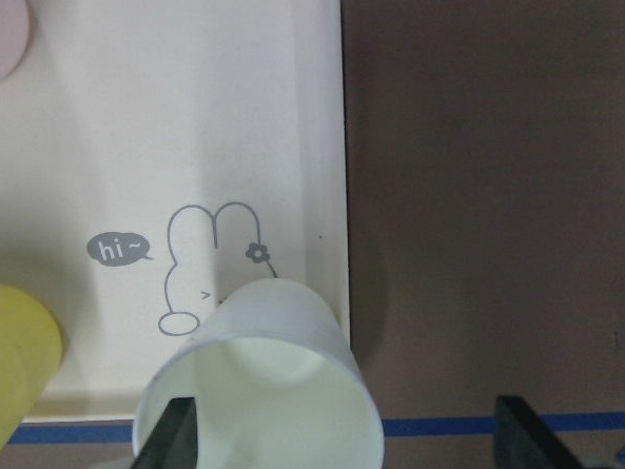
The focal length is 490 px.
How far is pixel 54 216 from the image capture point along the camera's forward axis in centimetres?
21.6

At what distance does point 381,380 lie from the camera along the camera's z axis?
0.785 ft

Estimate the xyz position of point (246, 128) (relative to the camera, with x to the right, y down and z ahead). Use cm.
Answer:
(-2.8, -4.5, 20.8)

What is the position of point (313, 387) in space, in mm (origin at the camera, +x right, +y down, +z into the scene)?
(0, 71, 228)

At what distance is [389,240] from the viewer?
222 mm

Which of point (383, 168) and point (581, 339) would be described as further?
point (581, 339)

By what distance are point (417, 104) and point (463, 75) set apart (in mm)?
22

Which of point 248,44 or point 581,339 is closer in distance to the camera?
point 248,44

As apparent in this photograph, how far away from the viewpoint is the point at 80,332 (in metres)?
0.23

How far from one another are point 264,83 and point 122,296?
0.379ft

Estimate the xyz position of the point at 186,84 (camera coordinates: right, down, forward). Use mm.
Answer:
(-53, -62, 203)

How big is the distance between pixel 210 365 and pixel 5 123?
0.14m

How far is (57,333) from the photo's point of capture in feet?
0.74

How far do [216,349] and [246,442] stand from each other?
4.7 cm

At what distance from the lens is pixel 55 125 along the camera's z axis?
206 millimetres

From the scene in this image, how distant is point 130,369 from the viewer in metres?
0.23

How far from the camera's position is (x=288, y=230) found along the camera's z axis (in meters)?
0.22

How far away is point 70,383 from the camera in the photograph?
0.771 feet

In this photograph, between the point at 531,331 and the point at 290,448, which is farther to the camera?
the point at 531,331

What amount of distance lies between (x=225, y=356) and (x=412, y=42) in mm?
164

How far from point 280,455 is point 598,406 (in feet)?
0.54
